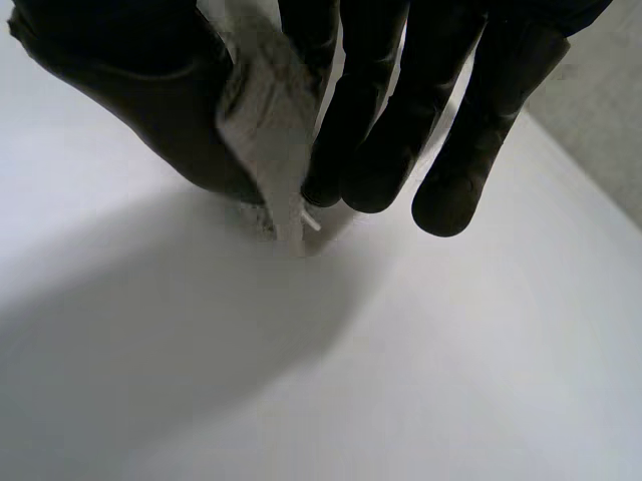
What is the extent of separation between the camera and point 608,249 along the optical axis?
0.473m

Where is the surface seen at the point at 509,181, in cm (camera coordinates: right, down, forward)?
(21.7, -6.3, 44.6)

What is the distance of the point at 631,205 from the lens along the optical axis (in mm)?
579

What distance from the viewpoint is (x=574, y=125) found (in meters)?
0.591

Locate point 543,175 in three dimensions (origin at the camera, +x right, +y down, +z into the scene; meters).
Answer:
(0.286, -0.078, 0.498)

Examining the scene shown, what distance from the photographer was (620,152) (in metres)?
0.567

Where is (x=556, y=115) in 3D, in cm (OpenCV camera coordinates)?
(36.6, -18.6, 60.0)

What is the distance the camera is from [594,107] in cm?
56.9

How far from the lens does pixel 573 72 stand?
0.571m

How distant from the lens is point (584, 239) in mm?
455

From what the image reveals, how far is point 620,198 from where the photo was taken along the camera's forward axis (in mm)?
585

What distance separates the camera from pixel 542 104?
1.992 feet
